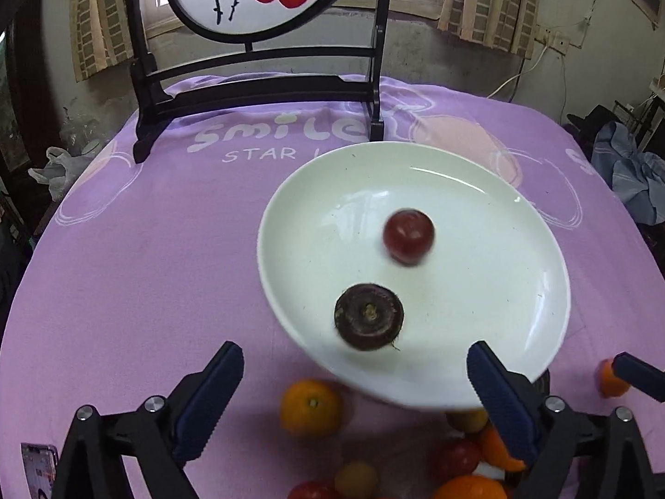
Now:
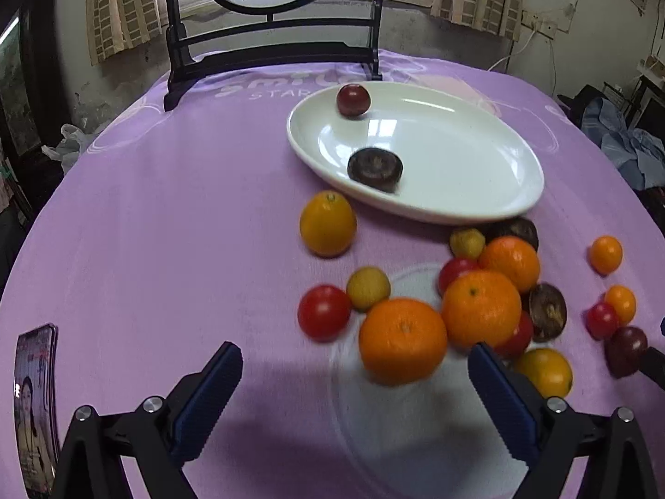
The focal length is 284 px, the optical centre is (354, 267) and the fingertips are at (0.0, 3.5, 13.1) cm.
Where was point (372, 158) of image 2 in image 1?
[363, 307]
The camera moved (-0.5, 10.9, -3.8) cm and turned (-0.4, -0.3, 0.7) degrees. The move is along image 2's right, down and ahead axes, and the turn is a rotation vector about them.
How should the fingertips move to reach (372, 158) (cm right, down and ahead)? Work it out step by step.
Same point in image 1: (363, 307)
Lens distortion: small
With the camera's turn undone = (363, 307) rotated by (0.4, 0.3, -0.7) degrees = (365, 305)
Disparity in y = 305 − 158 = 147 px
Pixels from centre = 305 − 267 = 38 px
Depth = (focal length × move down − pixels from centre × move ahead) / disparity = (284 × 10.9 − 38 × (-3.8)) / 147 = (3095.6 − (-144.4)) / 147 = 3240 / 147 = 22.0 cm
Right of the camera ≈ 1.5 cm
Down from the camera ≈ -8.9 cm
Offset = (right, down, depth) − fingertips = (1.5, -8.9, 22.0) − (0.0, 3.5, 13.1) = (1.5, -12.4, 8.9) cm
Between the fingers? no
